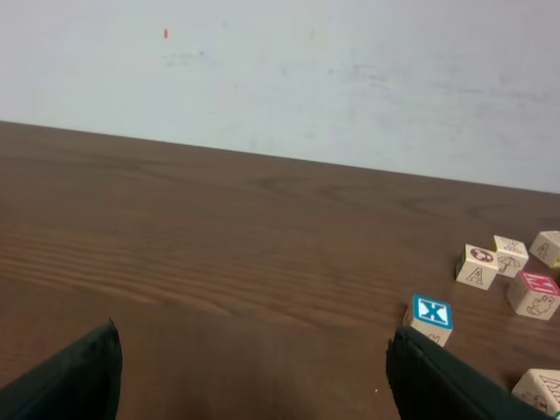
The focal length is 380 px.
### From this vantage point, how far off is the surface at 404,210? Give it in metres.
~0.517 metres

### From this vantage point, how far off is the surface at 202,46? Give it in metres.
~0.542 metres

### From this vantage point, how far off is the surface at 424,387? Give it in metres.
~0.081 metres

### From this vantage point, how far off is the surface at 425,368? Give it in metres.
~0.079 metres

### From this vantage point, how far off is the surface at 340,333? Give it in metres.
~0.319 metres

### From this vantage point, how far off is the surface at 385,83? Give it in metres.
~0.555 metres

